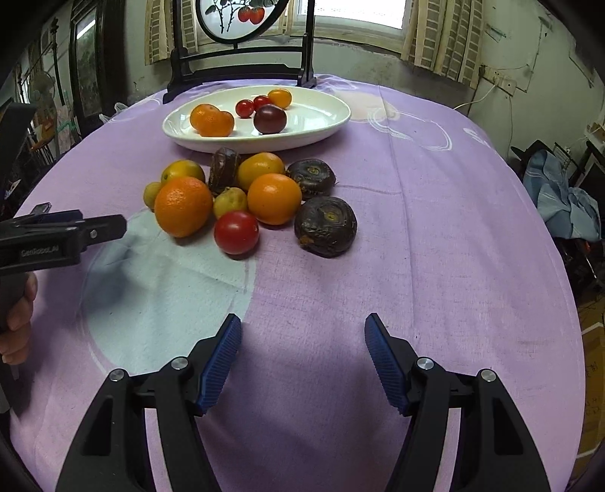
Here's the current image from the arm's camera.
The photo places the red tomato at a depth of 14.1 cm.
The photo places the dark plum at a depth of 22.8 cm.
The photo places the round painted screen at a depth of 40.3 cm.
